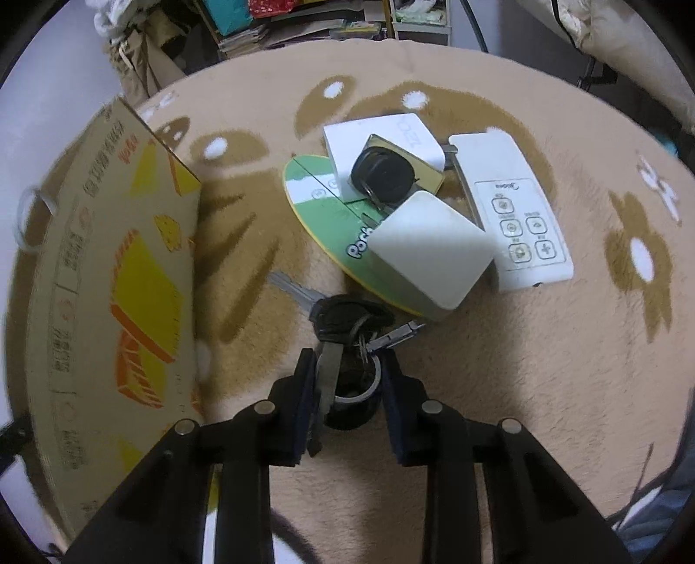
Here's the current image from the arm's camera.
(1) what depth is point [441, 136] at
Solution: 15.5 cm
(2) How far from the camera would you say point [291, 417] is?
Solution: 7.6 cm
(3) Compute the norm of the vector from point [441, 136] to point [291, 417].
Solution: 18.5 cm
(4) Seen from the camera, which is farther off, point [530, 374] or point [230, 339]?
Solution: Point [230, 339]
